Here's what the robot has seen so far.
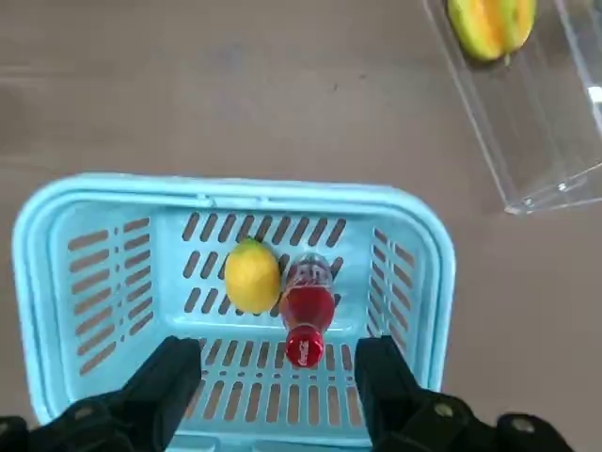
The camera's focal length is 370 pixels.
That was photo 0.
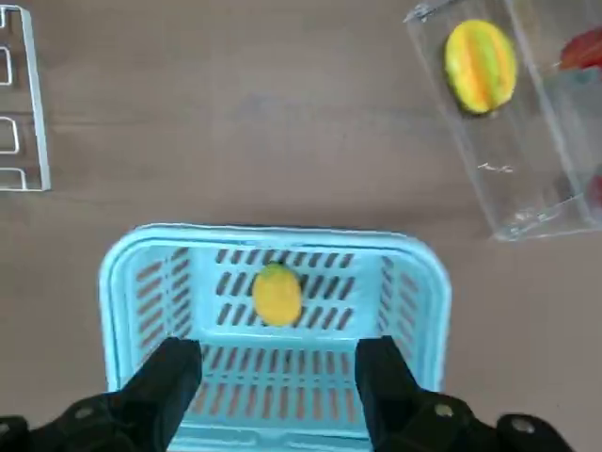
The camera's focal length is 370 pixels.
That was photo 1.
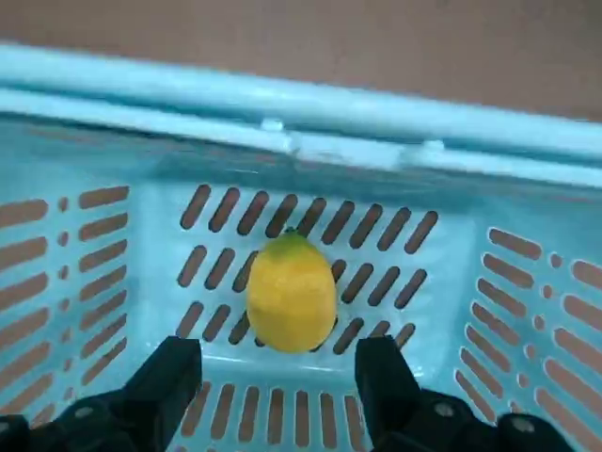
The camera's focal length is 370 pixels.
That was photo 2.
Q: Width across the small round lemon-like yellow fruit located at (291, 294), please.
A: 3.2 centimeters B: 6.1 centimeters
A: B: 6.1 centimeters
